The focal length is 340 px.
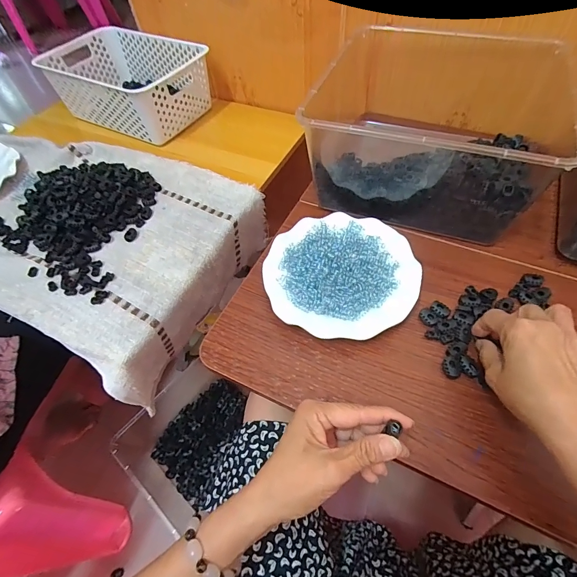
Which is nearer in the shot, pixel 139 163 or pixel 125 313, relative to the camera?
pixel 125 313

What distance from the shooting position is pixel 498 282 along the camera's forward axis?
0.410 meters

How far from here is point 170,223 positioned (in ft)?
1.789

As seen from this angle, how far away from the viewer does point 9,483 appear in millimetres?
516

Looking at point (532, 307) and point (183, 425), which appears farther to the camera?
point (183, 425)

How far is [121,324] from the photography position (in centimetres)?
44.3

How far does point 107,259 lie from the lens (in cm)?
50.5

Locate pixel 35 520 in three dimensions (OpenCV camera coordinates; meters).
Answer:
(-0.396, 0.364, 0.531)

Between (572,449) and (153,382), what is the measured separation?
0.470m

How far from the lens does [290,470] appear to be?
256mm

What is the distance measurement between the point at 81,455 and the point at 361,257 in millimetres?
800

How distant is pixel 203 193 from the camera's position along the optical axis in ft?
1.900

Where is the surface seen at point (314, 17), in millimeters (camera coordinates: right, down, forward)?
(43, -454, 567)

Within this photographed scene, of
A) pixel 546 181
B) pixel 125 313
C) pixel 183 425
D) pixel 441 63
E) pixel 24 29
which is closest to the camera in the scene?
pixel 125 313

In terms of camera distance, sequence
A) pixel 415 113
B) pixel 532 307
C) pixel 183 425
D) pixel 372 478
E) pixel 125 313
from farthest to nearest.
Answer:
pixel 183 425
pixel 415 113
pixel 125 313
pixel 532 307
pixel 372 478

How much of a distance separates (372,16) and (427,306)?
47.5 centimetres

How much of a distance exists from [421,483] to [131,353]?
66.7 cm

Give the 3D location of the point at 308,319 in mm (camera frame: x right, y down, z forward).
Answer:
(23, 35, 385)

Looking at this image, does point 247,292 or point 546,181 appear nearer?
point 247,292

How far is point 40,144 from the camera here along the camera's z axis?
24.85 inches

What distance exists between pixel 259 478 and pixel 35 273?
17.64 inches

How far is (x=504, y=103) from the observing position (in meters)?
0.547

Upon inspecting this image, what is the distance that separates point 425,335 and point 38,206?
59.3 centimetres
